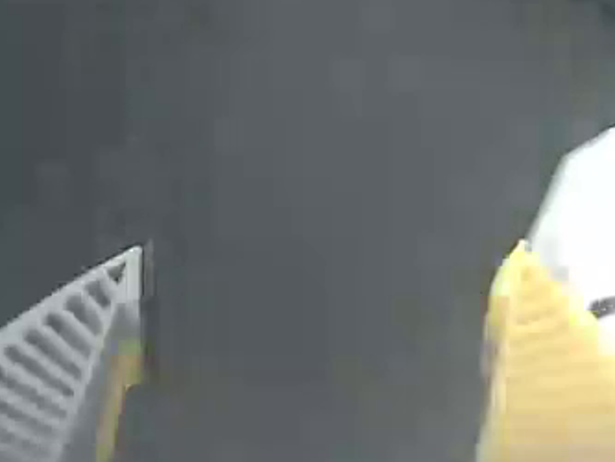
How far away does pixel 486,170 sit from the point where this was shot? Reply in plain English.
0.278 m from the camera.
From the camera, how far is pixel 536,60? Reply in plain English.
Looks like 0.296 m.
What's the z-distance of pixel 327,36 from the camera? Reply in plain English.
Pixel 327,36 sits about 0.274 m away.
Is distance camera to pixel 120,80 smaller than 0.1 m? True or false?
False
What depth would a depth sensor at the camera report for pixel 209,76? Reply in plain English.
Close to 0.256 m.
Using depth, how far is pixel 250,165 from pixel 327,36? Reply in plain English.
~0.055 m
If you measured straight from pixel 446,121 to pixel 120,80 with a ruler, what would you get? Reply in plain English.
Around 0.106 m.
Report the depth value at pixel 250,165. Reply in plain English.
It's roughly 0.252 m from the lens.
